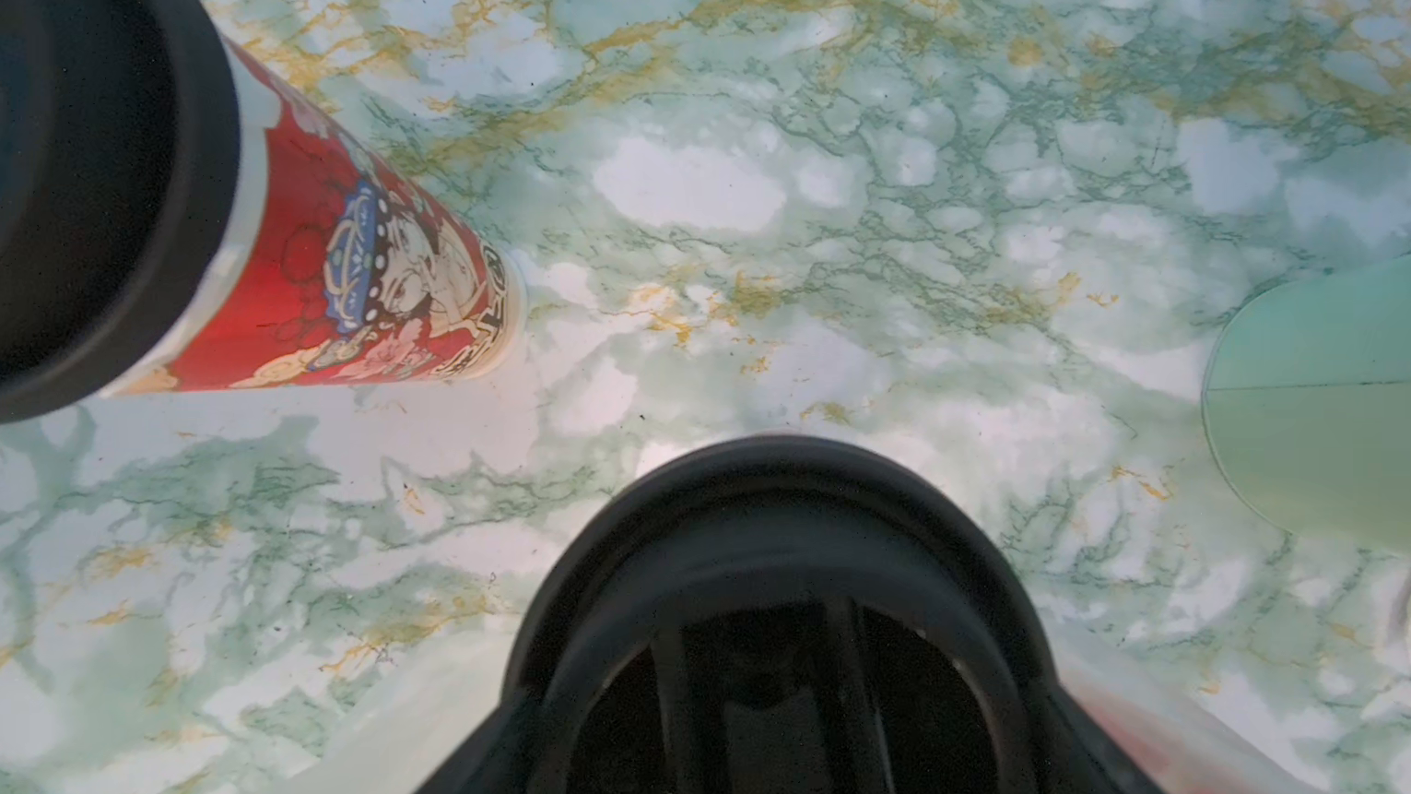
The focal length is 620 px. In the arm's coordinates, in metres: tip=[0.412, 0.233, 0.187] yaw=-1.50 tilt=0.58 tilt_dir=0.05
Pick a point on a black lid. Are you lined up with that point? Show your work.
Black lid: pixel (42, 95)
Going straight down, the gripper lands at: (765, 547)
Offset right in the image ≈ -0.111 m
Offset up in the image ≈ 0.087 m
Image right, in the arm's axes = (cos(yaw), sin(yaw)) = (cos(-1.50), sin(-1.50)) = (0.071, -0.997)
Image up, in the arm's axes = (-sin(yaw), cos(yaw)) = (0.997, 0.071)
Move = offset right × image right + offset up × image up = -0.111 × (0.071, -0.997) + 0.087 × (0.997, 0.071) = (0.079, 0.117) m
Goal = tip + move = (0.412, 0.233) + (0.079, 0.117) = (0.491, 0.350) m
Distance to move = √(0.079² + 0.117²) = 0.141 m
Lined up (within 0.02 m)? 0.141 ≥ 0.02, so no
